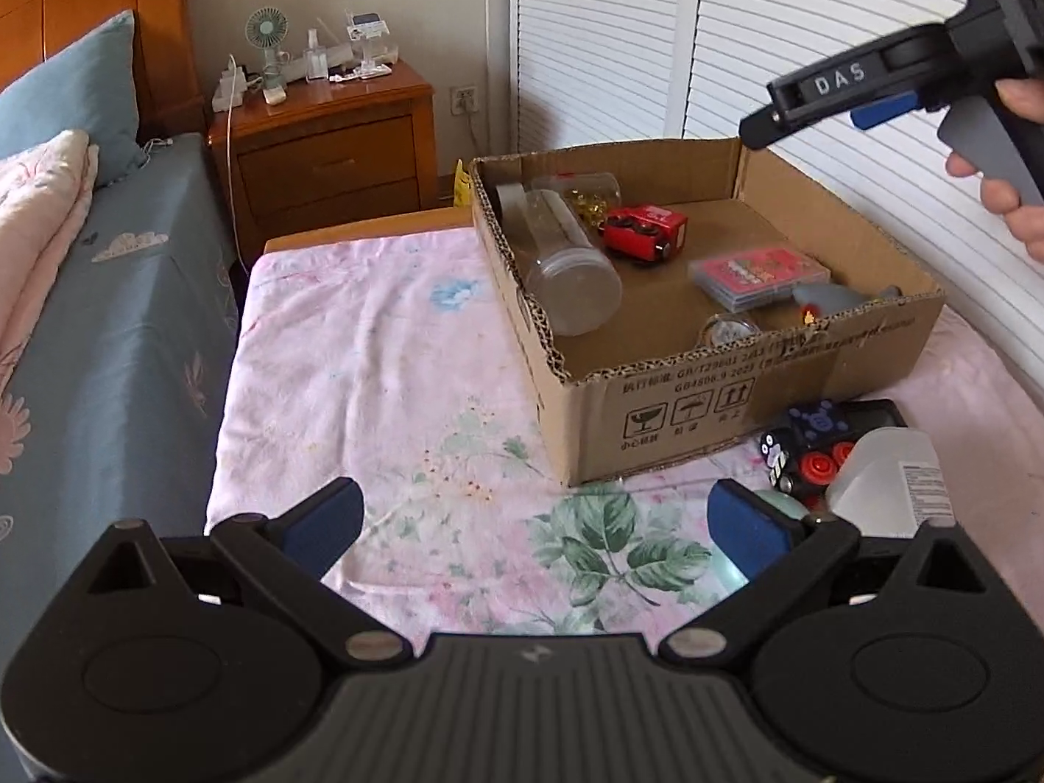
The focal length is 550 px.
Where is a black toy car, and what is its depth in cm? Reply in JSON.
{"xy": [808, 448], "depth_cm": 25.2}
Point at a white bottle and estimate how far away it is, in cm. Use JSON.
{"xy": [892, 479], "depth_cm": 19.5}
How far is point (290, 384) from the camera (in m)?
0.32
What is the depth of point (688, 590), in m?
0.23
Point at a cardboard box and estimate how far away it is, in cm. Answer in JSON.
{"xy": [748, 404], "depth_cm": 26.3}
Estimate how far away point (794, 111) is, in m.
0.18
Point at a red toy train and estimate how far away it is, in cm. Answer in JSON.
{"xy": [644, 232], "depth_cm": 37.1}
